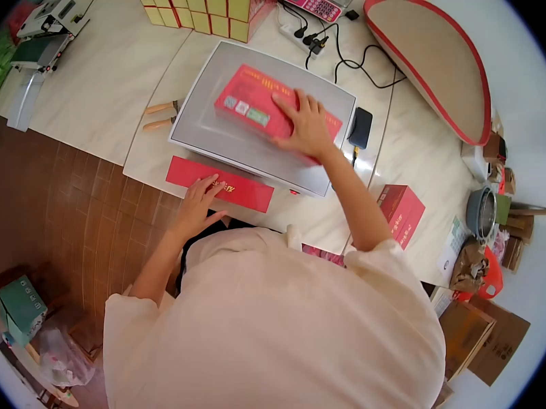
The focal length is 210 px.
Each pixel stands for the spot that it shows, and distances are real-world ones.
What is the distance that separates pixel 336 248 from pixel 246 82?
59.2 centimetres

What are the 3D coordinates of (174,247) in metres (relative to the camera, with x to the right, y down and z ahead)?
(-0.201, 0.089, 0.390)

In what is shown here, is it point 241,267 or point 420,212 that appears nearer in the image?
point 241,267

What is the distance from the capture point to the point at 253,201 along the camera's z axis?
1.647 feet

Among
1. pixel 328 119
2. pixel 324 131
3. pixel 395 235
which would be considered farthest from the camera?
pixel 395 235

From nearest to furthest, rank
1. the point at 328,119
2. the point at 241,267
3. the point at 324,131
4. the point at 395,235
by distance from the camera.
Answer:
the point at 241,267 → the point at 324,131 → the point at 328,119 → the point at 395,235

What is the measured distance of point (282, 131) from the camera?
0.413m

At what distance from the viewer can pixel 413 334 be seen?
0.150 meters

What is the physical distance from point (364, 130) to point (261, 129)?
0.429 meters

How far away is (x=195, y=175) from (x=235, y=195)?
10.9 cm

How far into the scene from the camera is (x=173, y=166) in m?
0.456

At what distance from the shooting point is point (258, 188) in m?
0.503

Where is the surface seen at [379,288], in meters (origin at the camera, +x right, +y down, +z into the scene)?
(0.137, 0.107, 0.230)

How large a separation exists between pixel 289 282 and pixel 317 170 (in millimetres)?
322

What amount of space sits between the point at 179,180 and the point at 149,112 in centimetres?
27.7

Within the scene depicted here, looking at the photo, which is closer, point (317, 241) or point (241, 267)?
point (241, 267)

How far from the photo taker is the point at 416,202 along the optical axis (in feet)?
1.956

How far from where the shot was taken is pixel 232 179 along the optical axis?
19.27 inches

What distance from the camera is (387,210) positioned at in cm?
61.7

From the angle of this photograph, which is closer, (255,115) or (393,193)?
(255,115)

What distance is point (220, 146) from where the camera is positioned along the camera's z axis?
46.2 cm

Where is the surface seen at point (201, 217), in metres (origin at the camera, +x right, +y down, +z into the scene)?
(-0.152, 0.027, 0.428)

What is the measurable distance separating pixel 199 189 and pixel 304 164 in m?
0.252
